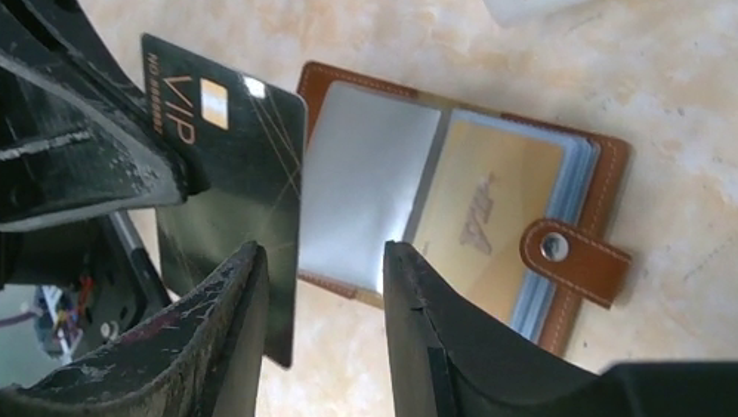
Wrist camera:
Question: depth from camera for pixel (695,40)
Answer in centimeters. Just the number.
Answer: 23.6

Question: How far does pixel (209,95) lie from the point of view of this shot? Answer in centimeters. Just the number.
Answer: 14.9

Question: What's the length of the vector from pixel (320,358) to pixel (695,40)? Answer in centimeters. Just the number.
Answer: 22.9

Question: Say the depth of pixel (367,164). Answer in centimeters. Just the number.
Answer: 29.4

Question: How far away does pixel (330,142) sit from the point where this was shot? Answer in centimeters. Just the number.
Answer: 29.0

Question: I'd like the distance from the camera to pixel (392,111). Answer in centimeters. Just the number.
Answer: 29.3

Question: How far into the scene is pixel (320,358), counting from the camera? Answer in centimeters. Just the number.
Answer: 34.2

